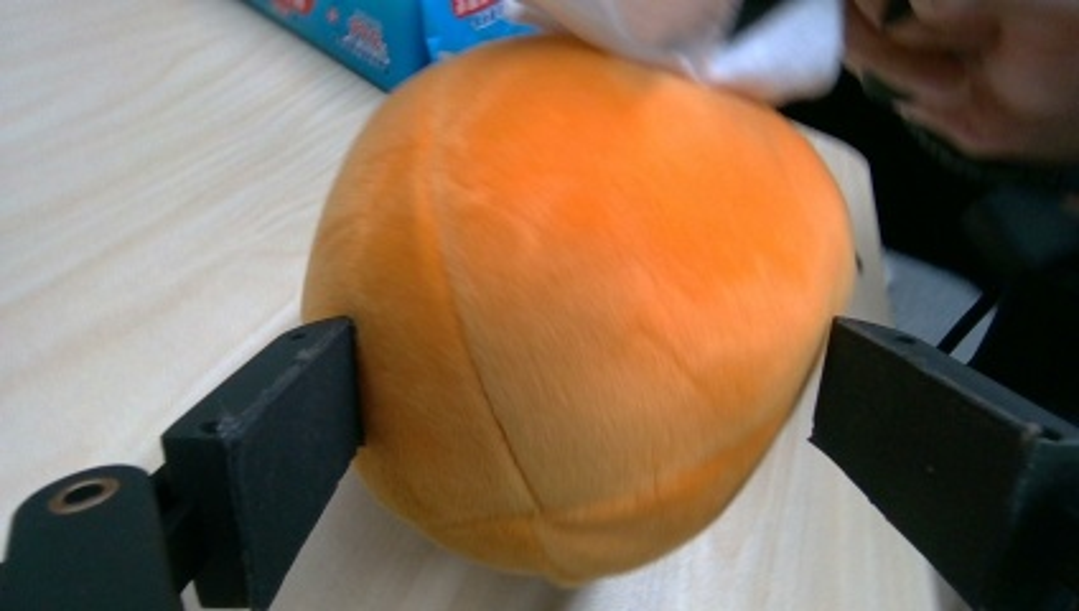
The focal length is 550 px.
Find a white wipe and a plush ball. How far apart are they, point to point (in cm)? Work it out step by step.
White wipe: at (713, 31), depth ≈ 10.0 cm
Plush ball: at (573, 294), depth ≈ 8.3 cm
Gap in the image plane ≈ 5.5 cm
Depth gap = 10.0 - 8.3 = 1.7 cm
Total distance = √(gap in the image plane² + depth gap²) = √(5.5² + 1.7²) = 5.8 cm
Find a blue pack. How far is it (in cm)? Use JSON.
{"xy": [382, 29], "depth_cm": 26.4}
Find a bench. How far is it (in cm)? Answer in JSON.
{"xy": [141, 166], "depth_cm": 20.8}
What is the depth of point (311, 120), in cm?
25.6
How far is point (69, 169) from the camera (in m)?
0.20
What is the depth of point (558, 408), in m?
0.08
